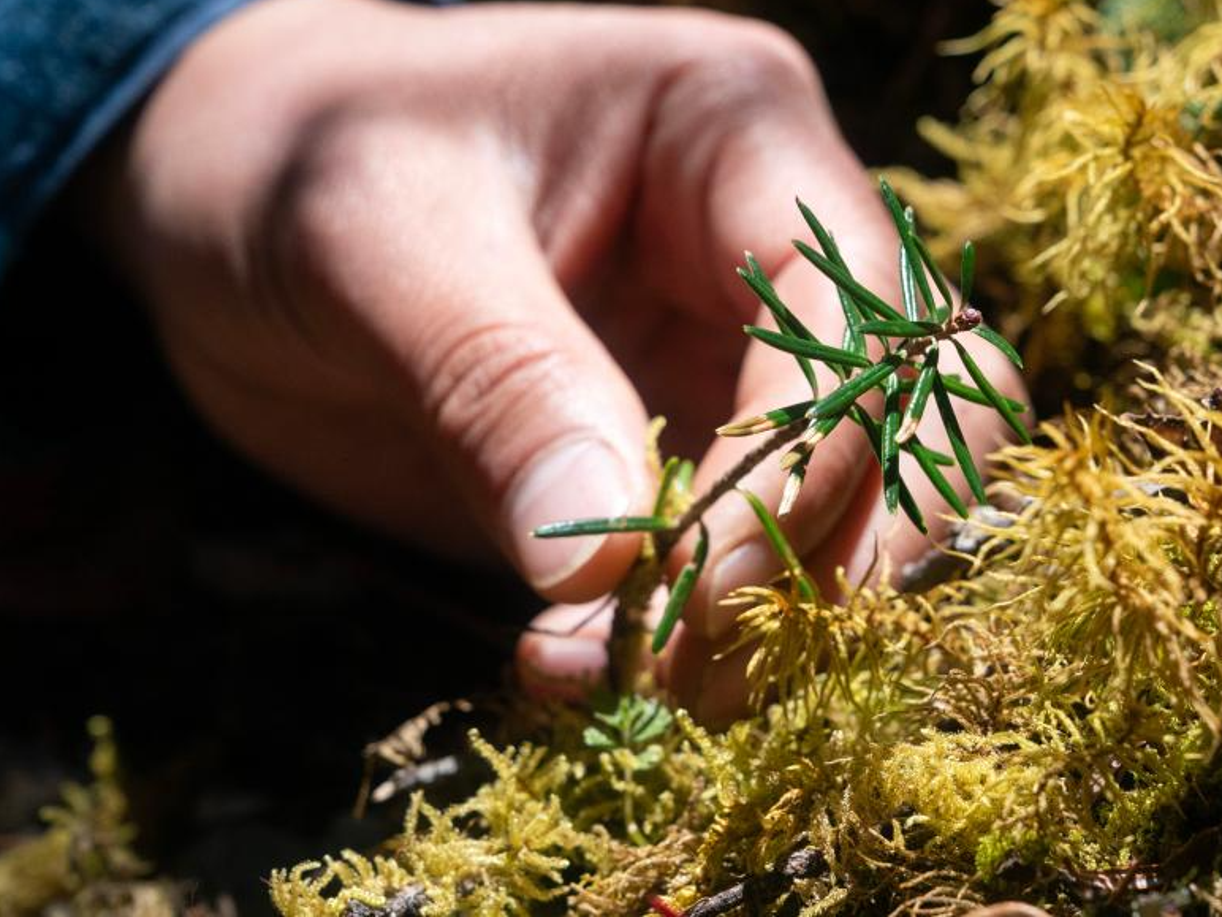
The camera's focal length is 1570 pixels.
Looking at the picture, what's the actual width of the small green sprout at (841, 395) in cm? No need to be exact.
4 centimeters
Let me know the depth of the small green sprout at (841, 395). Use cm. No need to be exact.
21 centimeters
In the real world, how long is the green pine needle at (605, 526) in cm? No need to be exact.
2 centimeters
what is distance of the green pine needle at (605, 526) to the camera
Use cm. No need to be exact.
23 centimeters
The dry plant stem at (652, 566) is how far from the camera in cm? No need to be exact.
25 centimeters
